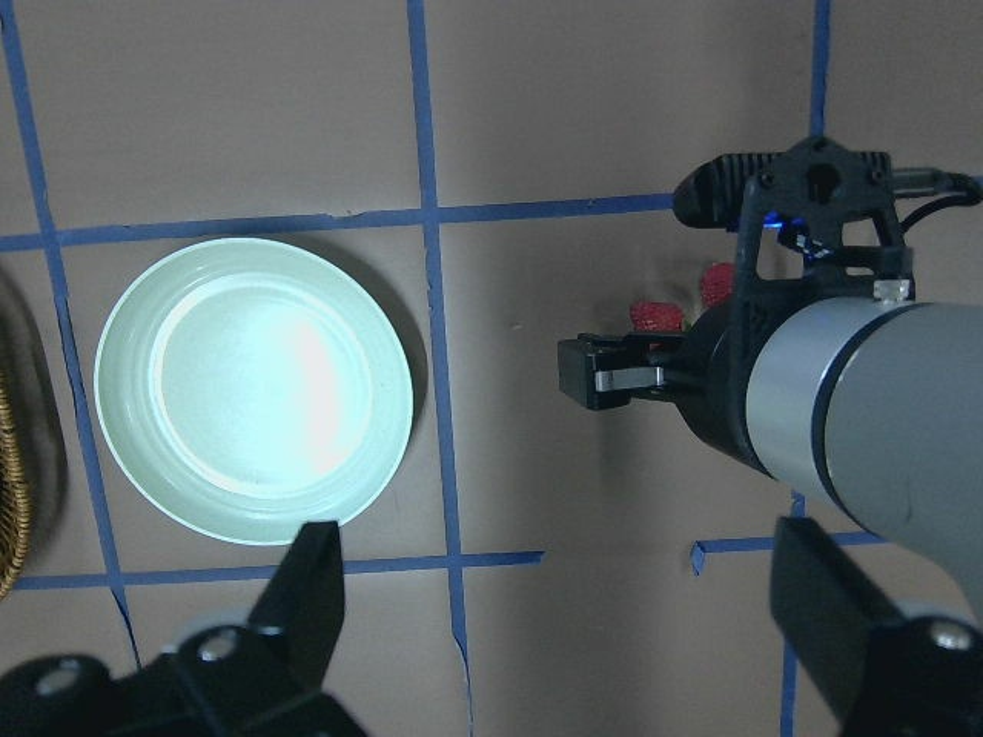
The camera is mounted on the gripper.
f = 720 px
The remaining forward travel before the fingers are even with the plate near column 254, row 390 is 30.3 cm.
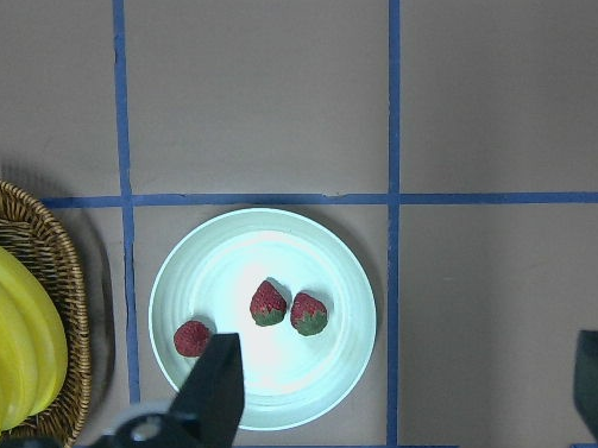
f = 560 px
The remaining forward travel before the fingers are even with the plate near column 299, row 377 is 32.0 cm.
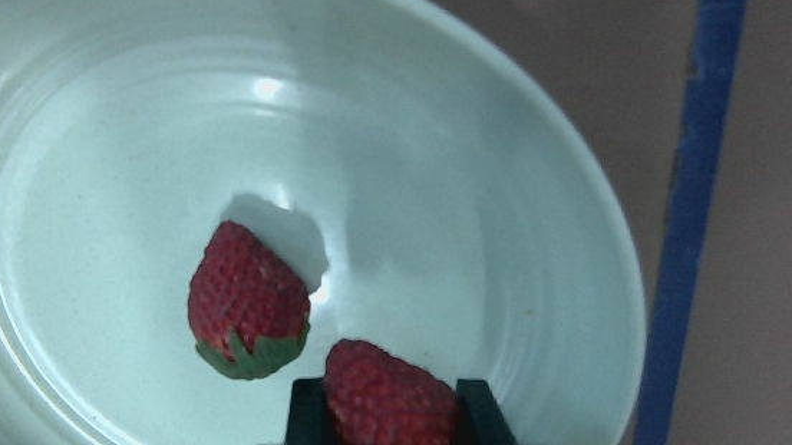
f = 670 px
The remaining forward travel before the fingers are even with the plate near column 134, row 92 is 1.8 cm.
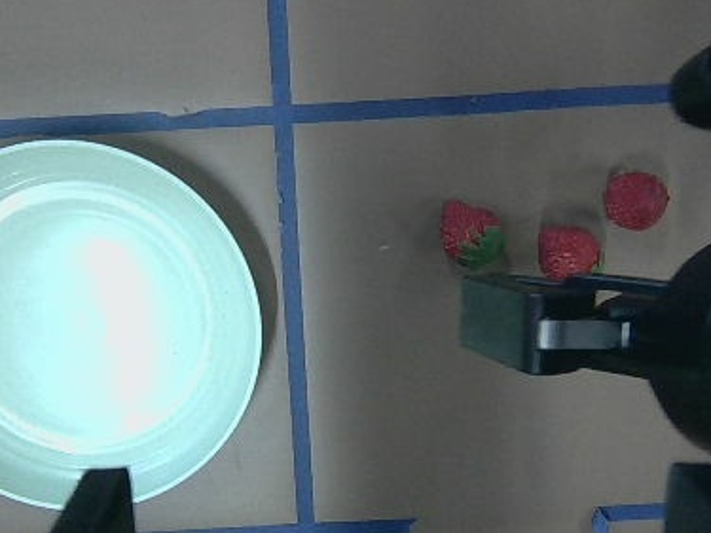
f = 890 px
The remaining forward travel before the fingers are even with the plate near column 72, row 330 is 31.4 cm.
